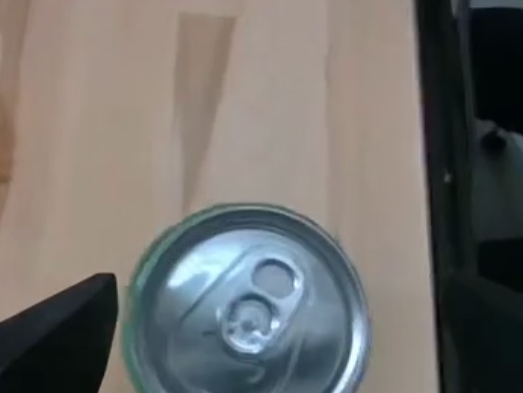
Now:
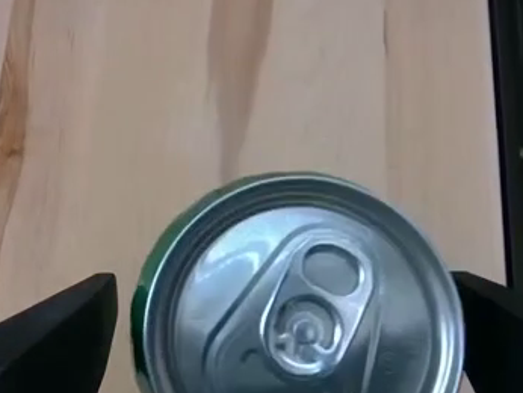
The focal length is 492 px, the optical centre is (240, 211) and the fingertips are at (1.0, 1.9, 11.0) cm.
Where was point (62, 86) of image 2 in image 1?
[45, 121]
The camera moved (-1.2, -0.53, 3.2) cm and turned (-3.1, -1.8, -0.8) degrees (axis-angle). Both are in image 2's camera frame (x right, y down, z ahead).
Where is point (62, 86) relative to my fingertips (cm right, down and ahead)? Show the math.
Match in image 1: (45, 121)
Lens distortion: small
Without the rotation = (45, 121) rotated by (3.1, 1.8, 0.8) degrees = (62, 92)
Disparity in y = 92 - 86 = 6 px, too small to triangulate
Estimated depth: about 22.4 cm
Right of the camera = (x - centre x) * depth / focal length = (62 - 240) * 22.4 / 492 = -8.1 cm
Down from the camera = (y - centre y) * depth / focal length = (86 - 211) * 22.4 / 492 = -5.7 cm
From the fingertips = (right, down, depth) - fingertips = (-8.1, -5.7, 22.4) - (1.0, 1.9, 11.0) = (-9.1, -7.6, 11.4) cm
Between the fingers? no
